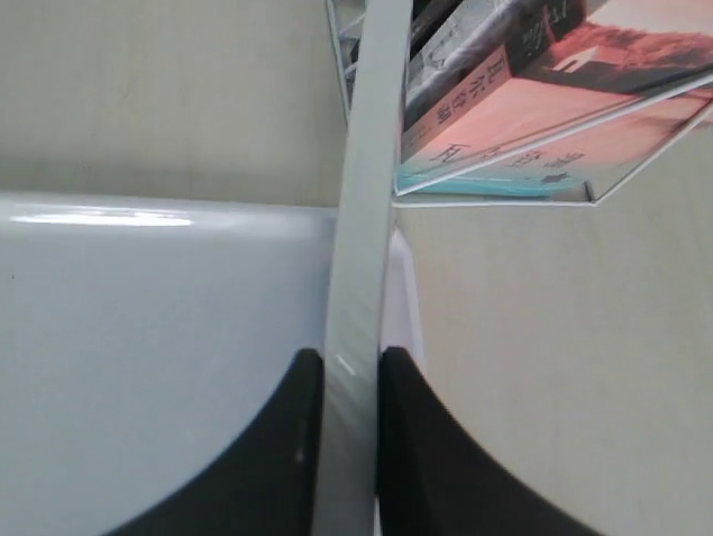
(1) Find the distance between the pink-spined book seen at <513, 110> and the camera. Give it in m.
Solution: Approximately 0.251 m.
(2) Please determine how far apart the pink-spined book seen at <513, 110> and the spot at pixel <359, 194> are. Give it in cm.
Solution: Approximately 16.4 cm.
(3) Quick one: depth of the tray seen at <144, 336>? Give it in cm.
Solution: Approximately 27.8 cm.
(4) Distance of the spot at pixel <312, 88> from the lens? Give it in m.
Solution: Approximately 0.357 m.
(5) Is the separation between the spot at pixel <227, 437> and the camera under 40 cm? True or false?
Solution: True.
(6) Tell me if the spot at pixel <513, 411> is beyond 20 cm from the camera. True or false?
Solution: True.
